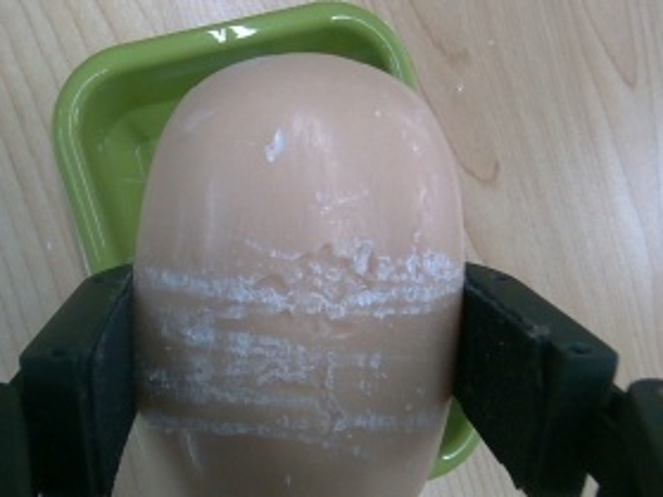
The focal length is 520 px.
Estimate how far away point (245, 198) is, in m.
0.070
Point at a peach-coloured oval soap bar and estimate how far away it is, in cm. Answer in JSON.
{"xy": [298, 265], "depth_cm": 7.0}
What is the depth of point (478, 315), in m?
0.081
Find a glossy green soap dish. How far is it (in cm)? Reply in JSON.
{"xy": [127, 86], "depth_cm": 13.1}
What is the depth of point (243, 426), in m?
0.076
